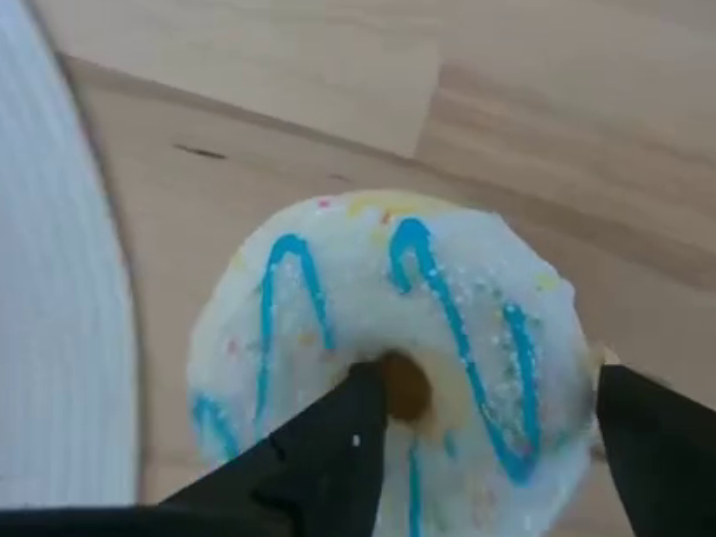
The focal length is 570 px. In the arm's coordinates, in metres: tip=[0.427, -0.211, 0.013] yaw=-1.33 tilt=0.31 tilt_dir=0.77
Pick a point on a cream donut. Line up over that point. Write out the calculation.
Cream donut: at (394, 365)
Where the gripper would land: (493, 385)
Gap right in the image: about -0.016 m
Gap up in the image: about 0.006 m
Image right, in the arm's axes = (cos(yaw), sin(yaw)) = (cos(-1.33), sin(-1.33)) = (0.238, -0.971)
Image up, in the arm's axes = (-sin(yaw), cos(yaw)) = (0.971, 0.238)
Move = gap right * image right + gap up * image up = -0.016 * (0.238, -0.971) + 0.006 * (0.971, 0.238) = (0.002, 0.017) m
Target = tip + move = (0.427, -0.211) + (0.002, 0.017) = (0.429, -0.194) m
Length of the move = sqrt(0.002^2 + 0.017^2) = 0.017 m
Lined up before moving (within 0.02 m)? 0.017 < 0.02, so yes
